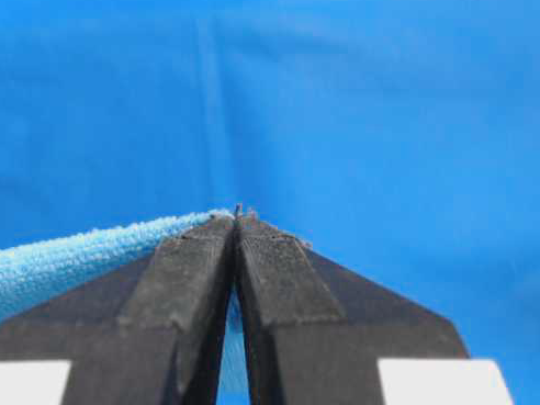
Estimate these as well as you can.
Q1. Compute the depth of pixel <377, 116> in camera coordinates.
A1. 34.6 cm

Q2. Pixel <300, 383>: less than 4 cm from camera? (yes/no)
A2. no

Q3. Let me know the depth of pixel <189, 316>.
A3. 9.9 cm

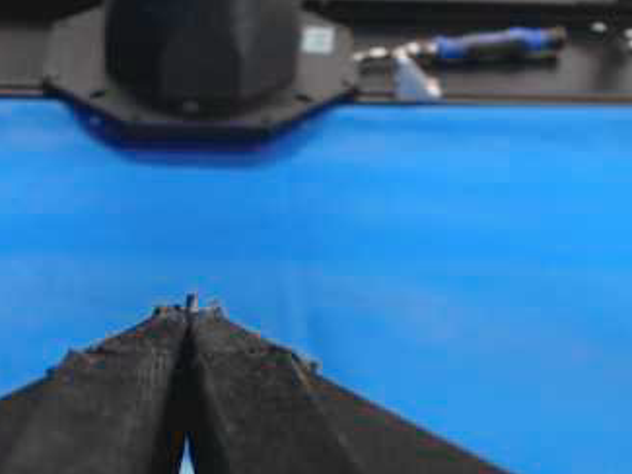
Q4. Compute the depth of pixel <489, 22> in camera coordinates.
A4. 81.9 cm

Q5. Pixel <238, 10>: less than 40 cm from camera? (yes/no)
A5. no

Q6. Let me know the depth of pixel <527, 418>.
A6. 13.0 cm

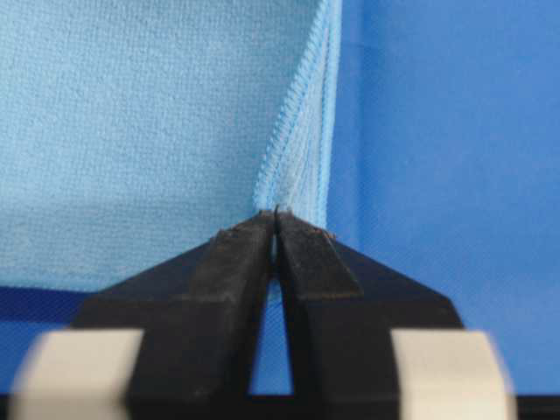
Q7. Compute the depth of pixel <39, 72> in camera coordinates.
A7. 20.6 cm

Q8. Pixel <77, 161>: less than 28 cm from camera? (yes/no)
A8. yes

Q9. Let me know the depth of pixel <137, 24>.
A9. 21.0 cm

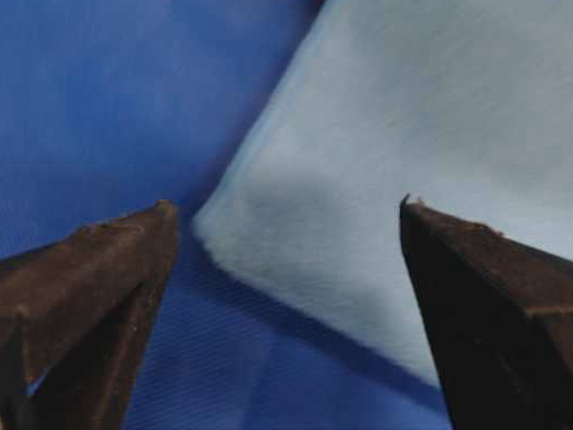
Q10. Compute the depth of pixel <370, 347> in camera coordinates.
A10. 16.5 cm

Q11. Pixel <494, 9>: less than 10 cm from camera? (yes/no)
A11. no

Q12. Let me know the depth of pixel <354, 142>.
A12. 18.2 cm

